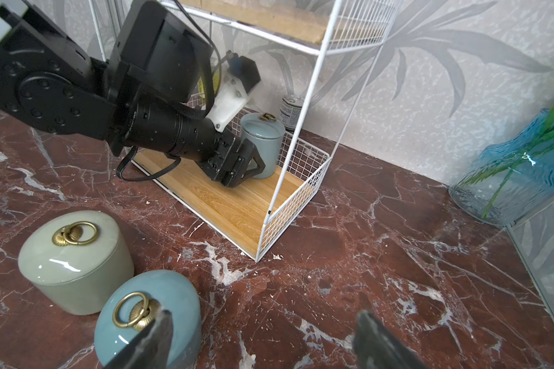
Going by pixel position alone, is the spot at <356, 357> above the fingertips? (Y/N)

N

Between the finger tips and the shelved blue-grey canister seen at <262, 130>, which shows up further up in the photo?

the shelved blue-grey canister seen at <262, 130>

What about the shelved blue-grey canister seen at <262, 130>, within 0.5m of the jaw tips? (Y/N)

Y

